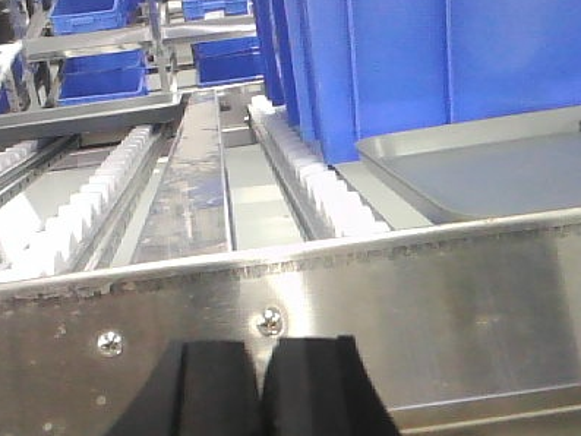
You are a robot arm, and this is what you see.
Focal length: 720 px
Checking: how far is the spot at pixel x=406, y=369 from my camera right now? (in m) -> 0.266
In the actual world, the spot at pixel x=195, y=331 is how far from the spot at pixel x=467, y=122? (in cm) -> 31.4
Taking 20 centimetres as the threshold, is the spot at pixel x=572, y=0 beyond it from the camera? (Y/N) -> Y
